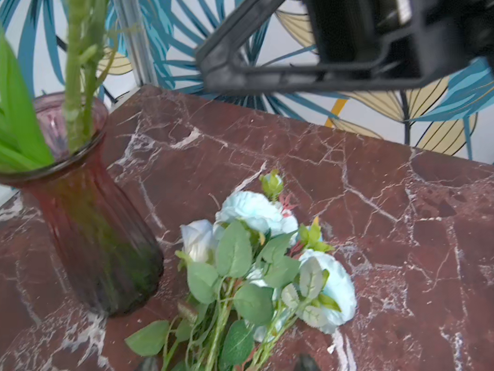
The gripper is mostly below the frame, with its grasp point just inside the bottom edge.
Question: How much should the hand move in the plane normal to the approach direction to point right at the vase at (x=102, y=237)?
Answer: 0.113 m to the left, 0.081 m down

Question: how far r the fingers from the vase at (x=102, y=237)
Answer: 0.225 m

